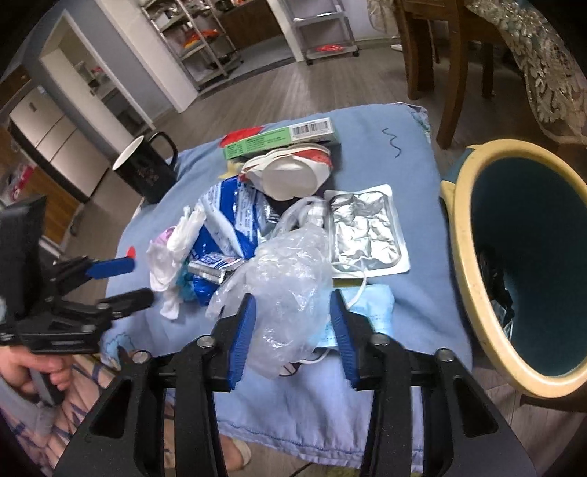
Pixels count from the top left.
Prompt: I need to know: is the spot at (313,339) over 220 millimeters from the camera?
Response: No

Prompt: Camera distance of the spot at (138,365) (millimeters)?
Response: 56

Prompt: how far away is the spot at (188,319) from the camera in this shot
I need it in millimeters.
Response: 218

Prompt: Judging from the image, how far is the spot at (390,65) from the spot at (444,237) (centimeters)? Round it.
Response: 119

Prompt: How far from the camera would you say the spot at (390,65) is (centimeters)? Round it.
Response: 82

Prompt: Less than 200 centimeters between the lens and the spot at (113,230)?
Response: Yes

